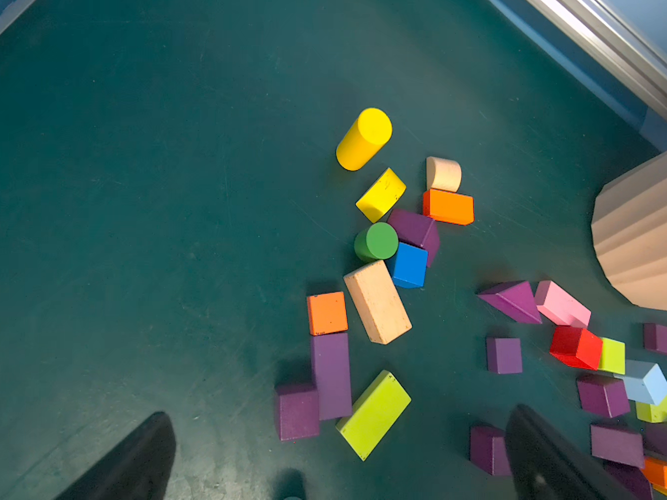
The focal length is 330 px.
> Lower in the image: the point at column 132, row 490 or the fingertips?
the point at column 132, row 490
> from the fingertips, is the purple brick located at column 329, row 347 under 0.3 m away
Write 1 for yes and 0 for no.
1
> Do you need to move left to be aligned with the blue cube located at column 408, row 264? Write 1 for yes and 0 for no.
0
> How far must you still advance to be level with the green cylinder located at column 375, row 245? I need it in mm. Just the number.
181
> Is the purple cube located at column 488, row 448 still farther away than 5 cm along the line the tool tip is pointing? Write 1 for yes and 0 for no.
1
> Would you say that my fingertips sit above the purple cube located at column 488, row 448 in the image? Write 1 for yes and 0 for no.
1
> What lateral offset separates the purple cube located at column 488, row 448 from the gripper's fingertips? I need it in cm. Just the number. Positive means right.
12.8
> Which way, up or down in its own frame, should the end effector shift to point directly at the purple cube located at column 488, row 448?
down
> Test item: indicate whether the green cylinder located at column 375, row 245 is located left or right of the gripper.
right
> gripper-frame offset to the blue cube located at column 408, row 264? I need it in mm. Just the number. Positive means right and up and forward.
[61, -68, 179]
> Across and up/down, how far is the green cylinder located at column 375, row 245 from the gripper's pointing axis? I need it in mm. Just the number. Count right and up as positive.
[32, -52]
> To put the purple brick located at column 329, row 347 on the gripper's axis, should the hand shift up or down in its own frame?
down
